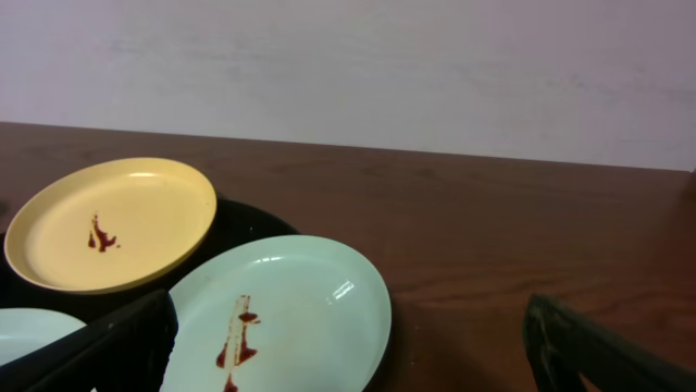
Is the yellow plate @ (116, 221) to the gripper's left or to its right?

left

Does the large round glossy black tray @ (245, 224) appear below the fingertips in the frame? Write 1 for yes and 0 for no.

0

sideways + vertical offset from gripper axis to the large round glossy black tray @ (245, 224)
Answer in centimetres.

left 11.2, then down 12.2

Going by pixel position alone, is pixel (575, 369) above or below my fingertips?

below

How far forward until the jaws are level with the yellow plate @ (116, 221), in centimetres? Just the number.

24.6

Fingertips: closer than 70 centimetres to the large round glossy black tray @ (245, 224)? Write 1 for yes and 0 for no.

1

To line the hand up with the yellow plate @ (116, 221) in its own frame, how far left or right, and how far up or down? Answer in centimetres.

left 23.9, then down 10.6

